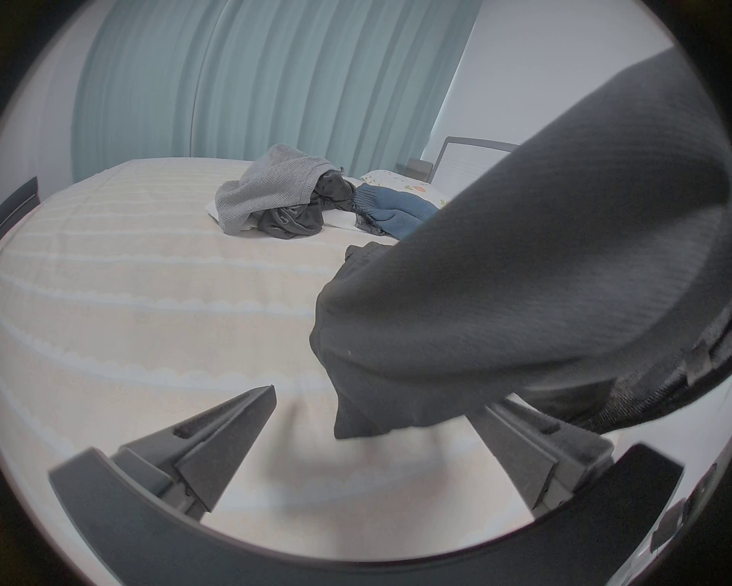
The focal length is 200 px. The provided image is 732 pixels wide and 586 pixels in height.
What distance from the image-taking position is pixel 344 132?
1135 millimetres

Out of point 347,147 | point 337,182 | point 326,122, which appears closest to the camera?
point 337,182

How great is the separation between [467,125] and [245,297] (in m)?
1.405

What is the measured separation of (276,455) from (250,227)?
0.988 feet

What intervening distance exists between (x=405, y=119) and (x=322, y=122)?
2.005ft

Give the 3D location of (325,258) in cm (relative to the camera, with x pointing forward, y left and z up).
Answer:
(28.9, 5.9, 5.1)

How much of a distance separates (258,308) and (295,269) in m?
0.081

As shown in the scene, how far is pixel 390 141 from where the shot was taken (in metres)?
1.277

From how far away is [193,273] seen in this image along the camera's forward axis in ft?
0.595

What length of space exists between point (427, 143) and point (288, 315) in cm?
171.9

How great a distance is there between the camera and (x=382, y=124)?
3.841 ft

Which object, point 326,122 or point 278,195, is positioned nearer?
point 278,195

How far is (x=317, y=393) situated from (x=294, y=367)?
0.028m

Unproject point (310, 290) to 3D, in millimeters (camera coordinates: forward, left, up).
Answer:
(223, 63, 2)

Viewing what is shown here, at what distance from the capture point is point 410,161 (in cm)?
135.4

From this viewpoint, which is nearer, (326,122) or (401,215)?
(401,215)

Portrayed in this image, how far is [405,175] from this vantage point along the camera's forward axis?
1.346 metres

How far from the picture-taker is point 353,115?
106.9 centimetres

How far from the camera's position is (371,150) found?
4.238ft

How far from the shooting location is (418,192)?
66.1 cm

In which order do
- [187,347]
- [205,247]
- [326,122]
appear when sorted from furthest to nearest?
[326,122] > [205,247] > [187,347]

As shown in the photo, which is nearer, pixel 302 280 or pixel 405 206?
pixel 302 280

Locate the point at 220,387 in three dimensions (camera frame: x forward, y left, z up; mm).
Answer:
(114, 103, -68)
